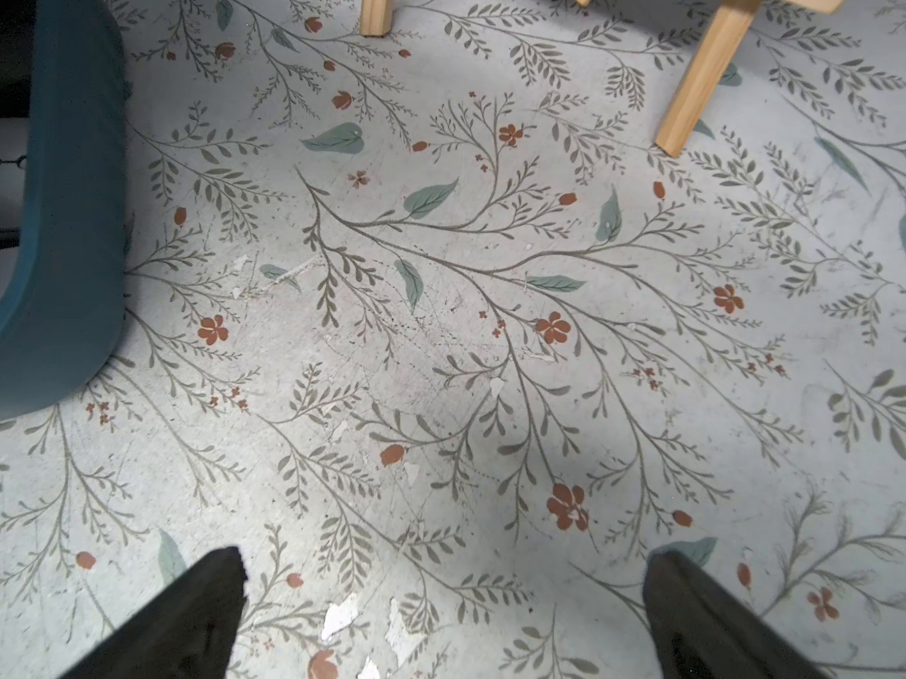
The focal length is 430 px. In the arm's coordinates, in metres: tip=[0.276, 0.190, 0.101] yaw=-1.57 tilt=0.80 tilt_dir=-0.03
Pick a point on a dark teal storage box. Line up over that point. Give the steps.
Dark teal storage box: at (47, 341)
Going straight down, the gripper lands at: (444, 533)
Gap right in the picture ≈ -0.143 m
Gap up in the picture ≈ 0.061 m
Picture right, in the arm's axes = (cos(yaw), sin(yaw)) = (cos(-1.57), sin(-1.57)) = (0.001, -1.000)
Picture up, in the arm's axes = (-sin(yaw), cos(yaw)) = (1.000, 0.001)
Move = gap right * picture right + gap up * picture up = -0.143 * (0.001, -1.000) + 0.061 * (1.000, 0.001) = (0.061, 0.143) m
Target = tip + move = (0.276, 0.190) + (0.061, 0.143) = (0.337, 0.333) m
Length of the move = sqrt(0.061^2 + 0.143^2) = 0.155 m
Already lined up (within 0.02 m)? 0.155 >= 0.02, so no
